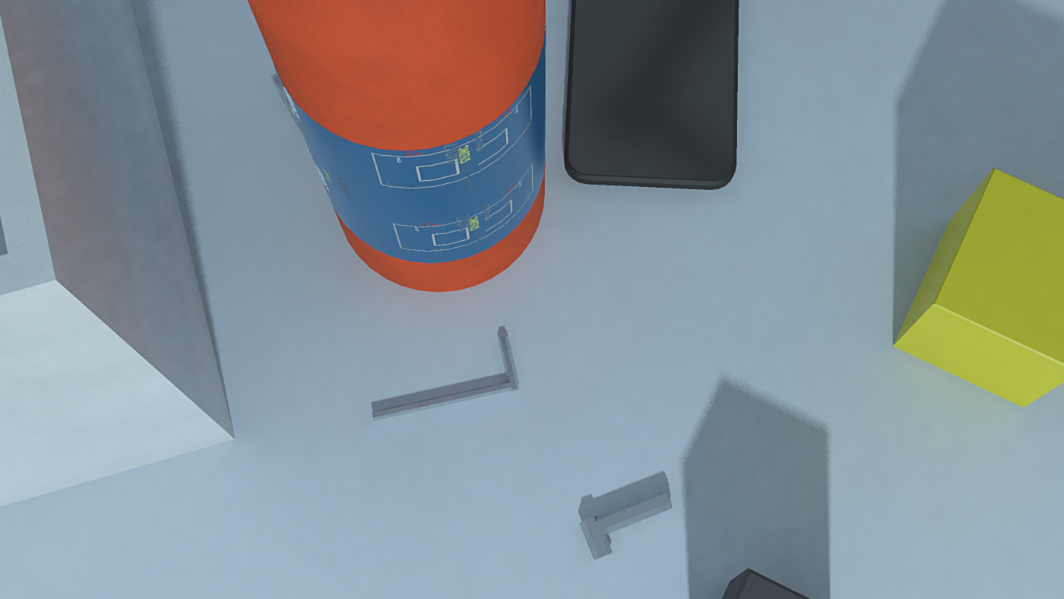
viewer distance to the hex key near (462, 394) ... 0.58 meters
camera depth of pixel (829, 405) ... 0.58 meters
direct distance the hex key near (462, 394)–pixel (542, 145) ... 0.11 meters
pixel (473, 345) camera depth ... 0.59 meters
